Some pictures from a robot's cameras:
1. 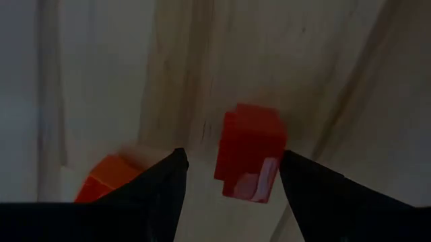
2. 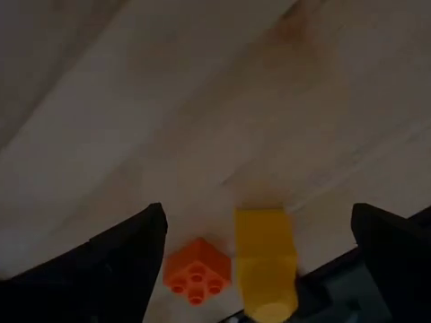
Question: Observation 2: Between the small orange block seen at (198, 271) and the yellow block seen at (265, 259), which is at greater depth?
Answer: the small orange block

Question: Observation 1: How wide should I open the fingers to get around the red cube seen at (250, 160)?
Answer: 2.5 cm

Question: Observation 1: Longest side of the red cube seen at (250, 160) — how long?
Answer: 4.3 cm

